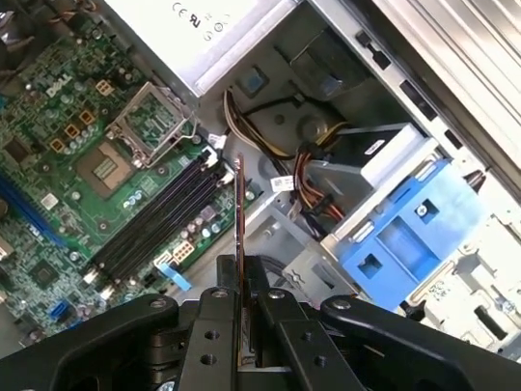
Give the true size of the blue drive bracket at (434, 211) along its longest axis.
A: 8 centimetres
B: 13 centimetres
C: 22 centimetres
D: 5 centimetres
=> A
For my lab report, what is the width of the blue drive bracket at (434, 211)?
A: 9 centimetres
B: 4 centimetres
=> B
Checking: how far is the blue drive bracket at (434, 211) from my camera right now?
A: 12 centimetres
B: 36 centimetres
C: 21 centimetres
D: 7 centimetres
=> C
